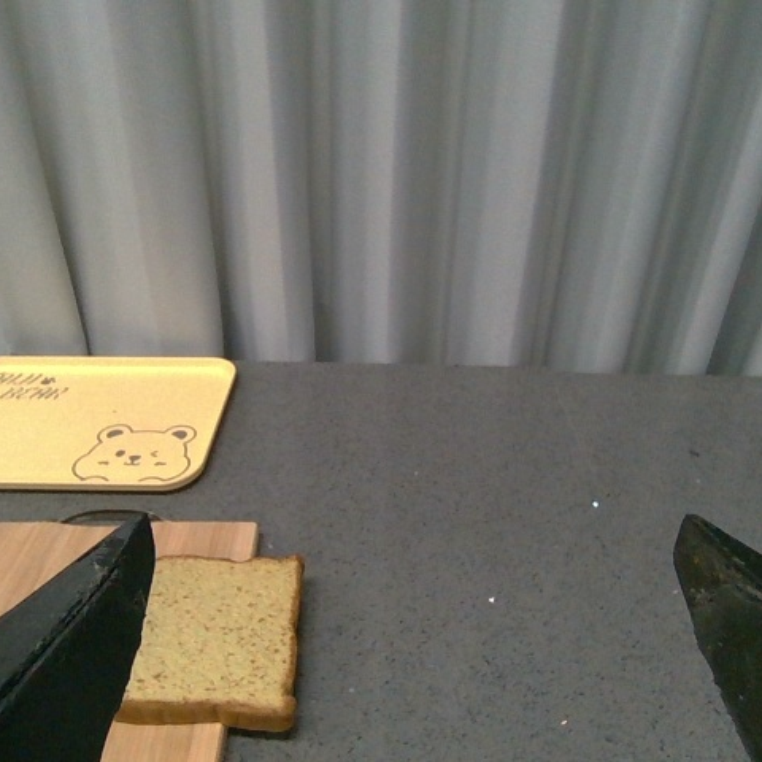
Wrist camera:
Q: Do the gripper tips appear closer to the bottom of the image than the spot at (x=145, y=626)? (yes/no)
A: No.
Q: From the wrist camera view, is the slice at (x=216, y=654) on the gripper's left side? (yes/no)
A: Yes.
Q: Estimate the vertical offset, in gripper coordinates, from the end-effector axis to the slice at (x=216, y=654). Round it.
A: Down by 10 in.
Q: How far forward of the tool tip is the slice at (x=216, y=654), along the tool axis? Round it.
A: Around 7 in.
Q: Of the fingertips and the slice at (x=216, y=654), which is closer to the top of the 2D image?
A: The fingertips.
